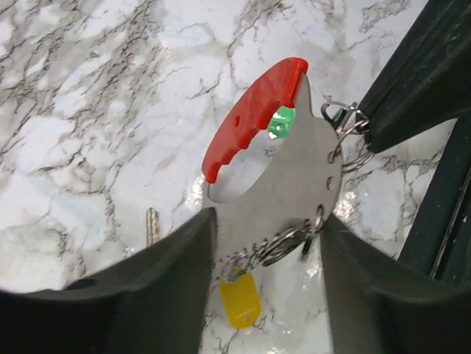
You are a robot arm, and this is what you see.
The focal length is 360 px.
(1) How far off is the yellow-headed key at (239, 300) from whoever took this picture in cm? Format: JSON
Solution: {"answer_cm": 22.9}
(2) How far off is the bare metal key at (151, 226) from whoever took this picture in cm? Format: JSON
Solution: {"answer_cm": 24.0}
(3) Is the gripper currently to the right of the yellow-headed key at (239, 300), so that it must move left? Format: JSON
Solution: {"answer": true}
